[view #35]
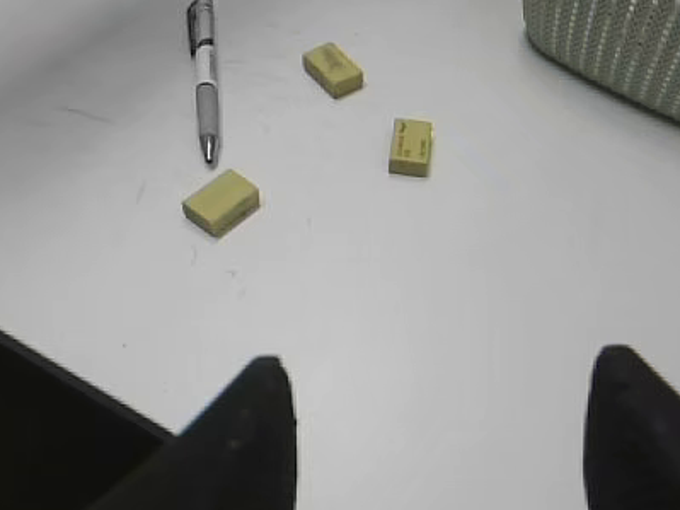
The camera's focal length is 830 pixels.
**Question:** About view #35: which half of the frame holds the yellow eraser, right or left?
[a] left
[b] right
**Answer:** a

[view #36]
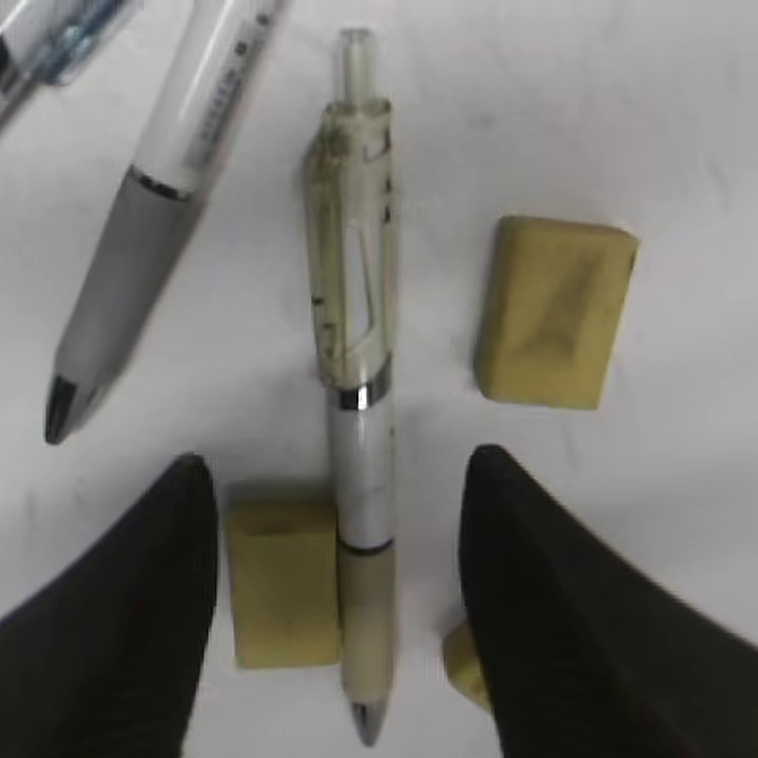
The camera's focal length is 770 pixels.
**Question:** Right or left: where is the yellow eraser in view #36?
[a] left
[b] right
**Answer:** b

